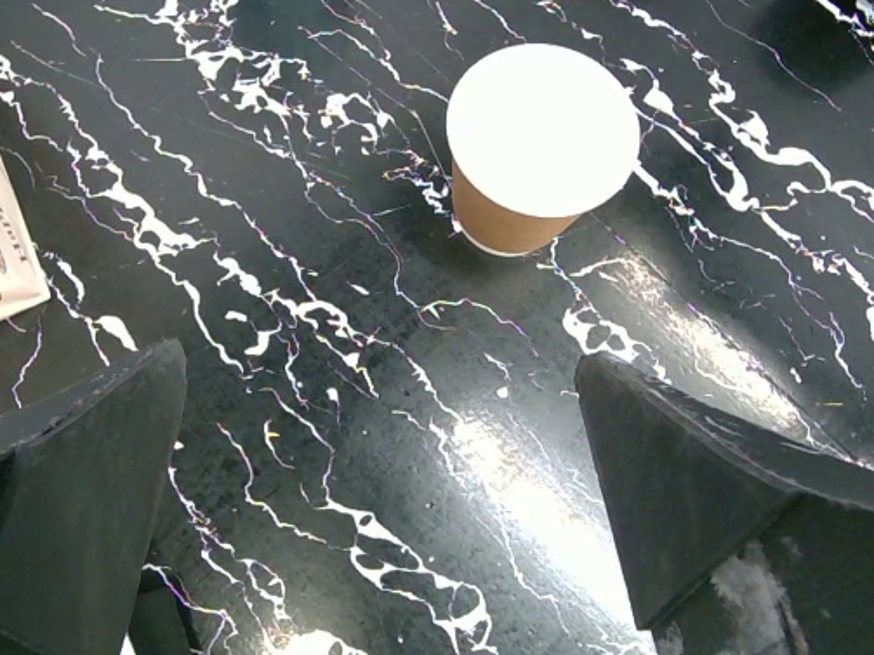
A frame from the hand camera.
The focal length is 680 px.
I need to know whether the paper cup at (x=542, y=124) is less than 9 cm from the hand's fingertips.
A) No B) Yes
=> A
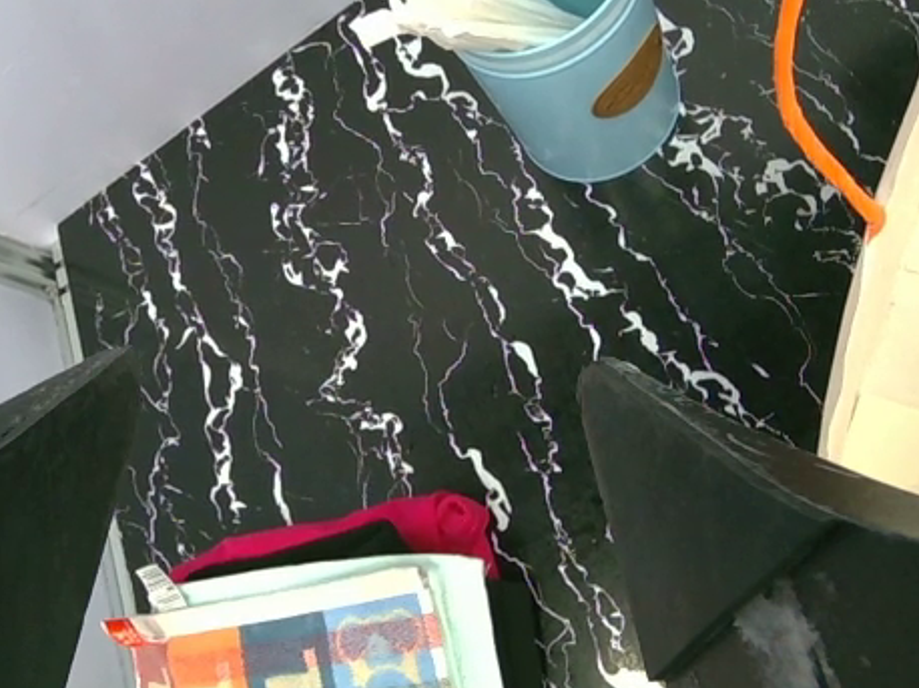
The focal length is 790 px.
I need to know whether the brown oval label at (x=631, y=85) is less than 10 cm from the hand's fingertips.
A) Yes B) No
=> B
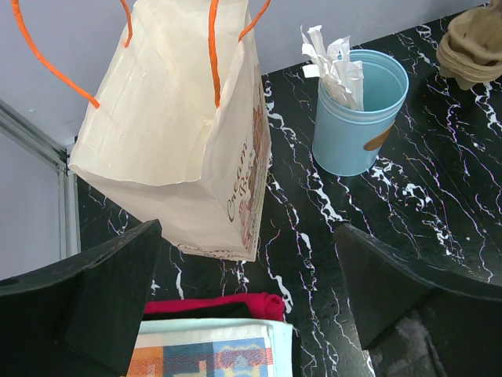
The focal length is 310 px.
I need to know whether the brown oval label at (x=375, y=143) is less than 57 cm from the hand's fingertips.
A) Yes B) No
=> A
